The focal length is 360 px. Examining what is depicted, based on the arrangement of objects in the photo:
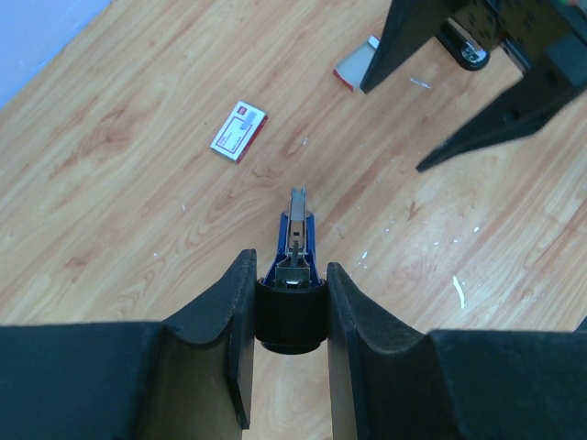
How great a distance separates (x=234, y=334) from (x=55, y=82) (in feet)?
1.791

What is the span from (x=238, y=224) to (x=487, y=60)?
35.6 centimetres

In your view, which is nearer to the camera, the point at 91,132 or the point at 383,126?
the point at 383,126

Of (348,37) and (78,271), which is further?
(348,37)

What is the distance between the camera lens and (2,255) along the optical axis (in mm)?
437

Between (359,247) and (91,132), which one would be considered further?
(91,132)

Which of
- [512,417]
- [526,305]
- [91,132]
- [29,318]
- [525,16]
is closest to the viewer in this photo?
[512,417]

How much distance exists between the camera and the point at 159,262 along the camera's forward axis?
0.419 metres

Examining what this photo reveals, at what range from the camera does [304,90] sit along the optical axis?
0.445 metres

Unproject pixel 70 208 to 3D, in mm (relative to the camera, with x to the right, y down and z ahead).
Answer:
(-285, -18, 442)

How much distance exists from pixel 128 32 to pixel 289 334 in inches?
20.34

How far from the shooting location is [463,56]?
425mm

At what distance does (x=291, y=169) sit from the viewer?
1.398 ft

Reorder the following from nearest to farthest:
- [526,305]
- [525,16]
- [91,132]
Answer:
[525,16], [526,305], [91,132]

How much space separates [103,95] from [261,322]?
18.14 inches

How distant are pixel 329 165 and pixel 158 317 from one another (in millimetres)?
264

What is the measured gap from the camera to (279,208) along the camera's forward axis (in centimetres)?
41.8

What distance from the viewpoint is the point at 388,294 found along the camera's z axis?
38.8 cm

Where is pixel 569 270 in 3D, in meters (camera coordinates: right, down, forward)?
(0.286, 0.051, 0.375)

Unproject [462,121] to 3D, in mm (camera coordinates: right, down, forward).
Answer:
(192, -120, 418)

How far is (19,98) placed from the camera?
480mm

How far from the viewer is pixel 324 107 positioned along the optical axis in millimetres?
438

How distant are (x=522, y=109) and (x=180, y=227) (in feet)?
1.177
